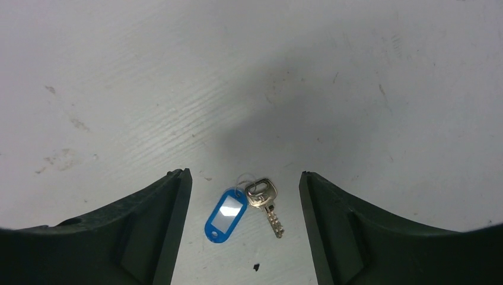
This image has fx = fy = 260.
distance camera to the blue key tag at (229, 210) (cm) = 21.0
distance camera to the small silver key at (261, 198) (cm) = 21.0
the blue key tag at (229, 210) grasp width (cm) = 2.2
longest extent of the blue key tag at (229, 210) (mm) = 51
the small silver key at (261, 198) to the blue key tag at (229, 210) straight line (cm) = 2.7
